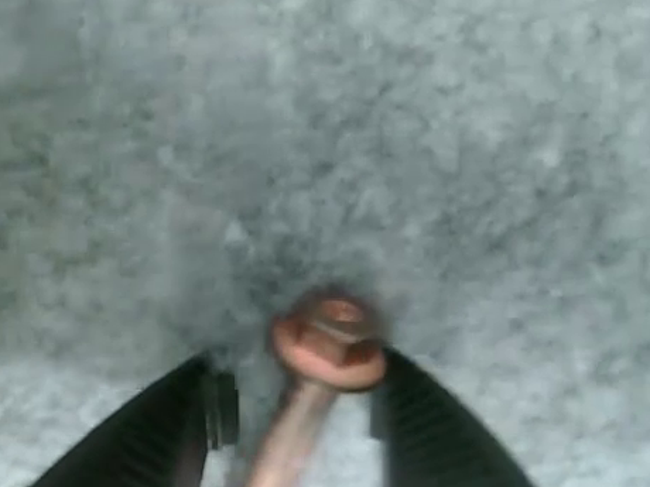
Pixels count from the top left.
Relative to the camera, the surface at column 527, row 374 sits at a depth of 0.129 meters.
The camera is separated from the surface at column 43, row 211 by 0.103 meters.
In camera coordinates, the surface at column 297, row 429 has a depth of 0.120 meters.
